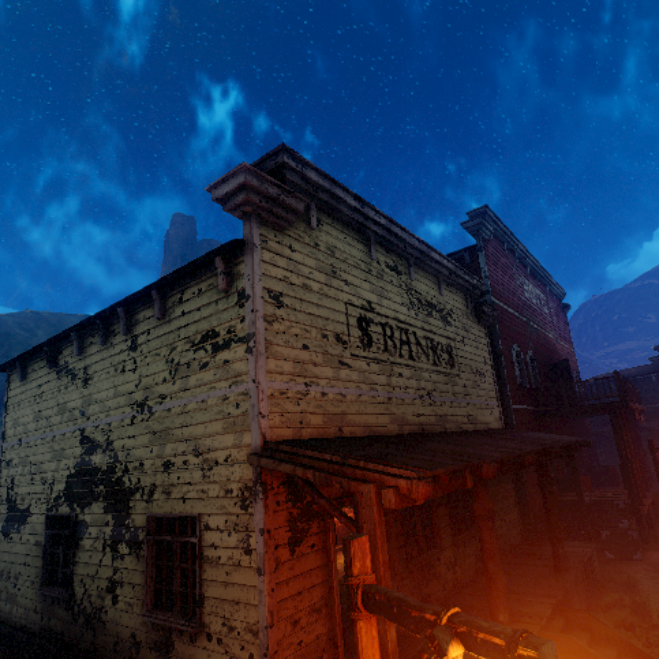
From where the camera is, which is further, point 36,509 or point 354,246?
point 36,509

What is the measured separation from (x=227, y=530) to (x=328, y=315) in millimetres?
3680

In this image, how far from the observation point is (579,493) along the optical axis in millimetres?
11777

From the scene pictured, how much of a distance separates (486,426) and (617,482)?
15.1 metres

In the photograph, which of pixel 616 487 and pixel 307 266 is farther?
pixel 616 487

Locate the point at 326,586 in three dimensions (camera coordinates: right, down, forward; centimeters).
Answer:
(-3, 364, 610)

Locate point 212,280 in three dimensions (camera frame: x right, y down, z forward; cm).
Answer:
(-185, -78, 711)

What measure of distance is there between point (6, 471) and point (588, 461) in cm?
2586

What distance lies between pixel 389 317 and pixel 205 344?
159 inches

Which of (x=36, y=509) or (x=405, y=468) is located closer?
(x=405, y=468)

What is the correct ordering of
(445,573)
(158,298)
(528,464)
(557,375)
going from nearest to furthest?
(528,464) < (158,298) < (445,573) < (557,375)

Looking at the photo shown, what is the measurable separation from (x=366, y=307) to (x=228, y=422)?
369cm

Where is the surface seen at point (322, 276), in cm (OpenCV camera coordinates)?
(-10, -94, 781)

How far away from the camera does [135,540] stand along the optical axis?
730 cm

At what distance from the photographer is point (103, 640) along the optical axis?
746 centimetres

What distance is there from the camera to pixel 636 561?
1242 centimetres

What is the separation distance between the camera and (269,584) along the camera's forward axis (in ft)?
17.5

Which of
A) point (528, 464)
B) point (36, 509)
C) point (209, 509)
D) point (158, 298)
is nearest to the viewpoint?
point (209, 509)

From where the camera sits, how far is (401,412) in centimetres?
878

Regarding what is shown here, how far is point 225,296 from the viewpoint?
6820 millimetres

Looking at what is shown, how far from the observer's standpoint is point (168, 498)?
6902 millimetres

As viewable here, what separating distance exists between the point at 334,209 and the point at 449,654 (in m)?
7.40

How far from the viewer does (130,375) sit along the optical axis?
8274 millimetres
